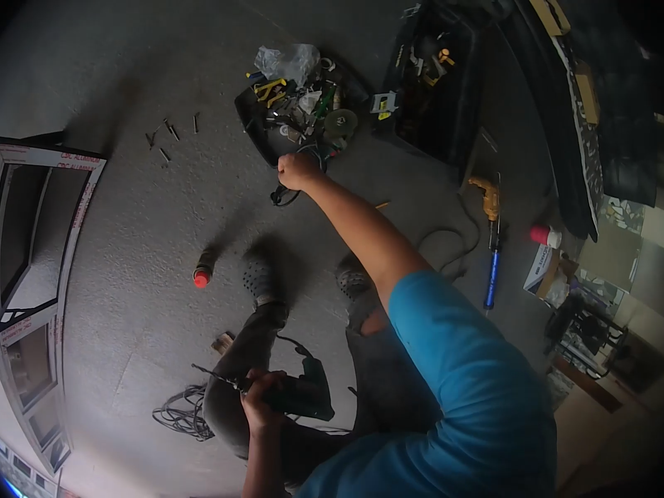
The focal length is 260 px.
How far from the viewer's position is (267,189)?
27.88 inches

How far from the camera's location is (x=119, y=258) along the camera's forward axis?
60.9 cm

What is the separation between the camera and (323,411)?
392mm

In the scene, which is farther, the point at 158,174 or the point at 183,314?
the point at 183,314

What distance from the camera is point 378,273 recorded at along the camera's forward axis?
0.314 m

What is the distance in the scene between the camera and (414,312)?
246 millimetres

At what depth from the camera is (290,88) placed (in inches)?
24.23

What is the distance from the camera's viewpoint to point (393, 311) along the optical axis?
272 mm

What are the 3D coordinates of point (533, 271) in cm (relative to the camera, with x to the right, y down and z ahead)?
(145.2, 15.2, 140.4)

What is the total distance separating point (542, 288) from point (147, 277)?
6.961 ft

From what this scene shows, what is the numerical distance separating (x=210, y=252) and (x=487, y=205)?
3.755ft

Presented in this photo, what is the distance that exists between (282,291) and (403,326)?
622 mm

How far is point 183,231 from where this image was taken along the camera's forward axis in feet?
2.168

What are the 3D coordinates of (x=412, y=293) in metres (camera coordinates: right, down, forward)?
(0.084, 0.046, 0.253)

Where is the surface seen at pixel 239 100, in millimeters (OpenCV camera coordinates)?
(-246, -405, 572)

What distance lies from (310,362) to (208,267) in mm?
346

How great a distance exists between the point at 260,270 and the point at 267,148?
0.357 metres

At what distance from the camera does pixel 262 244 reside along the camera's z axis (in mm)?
757

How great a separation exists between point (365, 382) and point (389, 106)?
0.654 metres
